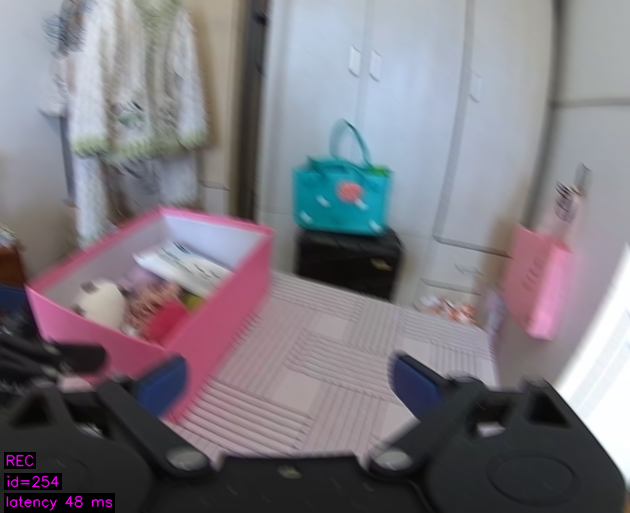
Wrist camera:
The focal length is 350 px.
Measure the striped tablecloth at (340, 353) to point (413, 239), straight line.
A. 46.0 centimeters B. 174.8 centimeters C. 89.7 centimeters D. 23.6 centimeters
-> C
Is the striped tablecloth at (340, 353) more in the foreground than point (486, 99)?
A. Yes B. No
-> A
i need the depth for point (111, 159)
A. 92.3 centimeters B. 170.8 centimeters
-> A
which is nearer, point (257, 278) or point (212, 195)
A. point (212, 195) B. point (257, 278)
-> B
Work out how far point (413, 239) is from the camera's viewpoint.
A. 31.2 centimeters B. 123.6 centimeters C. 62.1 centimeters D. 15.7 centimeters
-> B
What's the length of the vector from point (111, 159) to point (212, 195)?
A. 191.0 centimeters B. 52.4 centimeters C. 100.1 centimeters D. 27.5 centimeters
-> B
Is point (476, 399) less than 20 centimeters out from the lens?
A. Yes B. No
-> A
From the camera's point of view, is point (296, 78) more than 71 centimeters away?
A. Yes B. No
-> A
